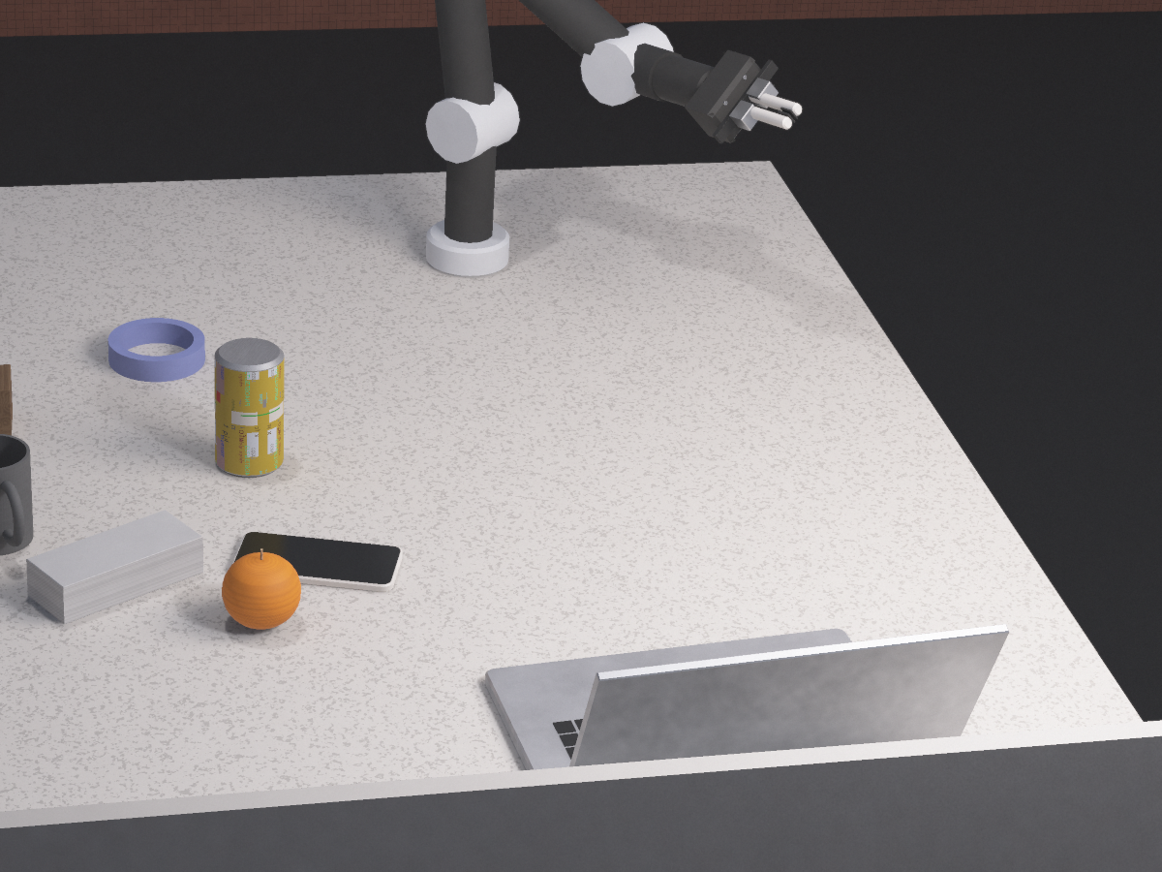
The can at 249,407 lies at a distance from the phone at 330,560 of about 0.19m.
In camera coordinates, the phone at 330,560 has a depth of 2.66m.
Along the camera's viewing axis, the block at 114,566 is 2.57m out.
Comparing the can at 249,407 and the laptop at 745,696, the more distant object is the can.
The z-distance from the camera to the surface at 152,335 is 3.03m.
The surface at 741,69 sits 2.98m from the camera.
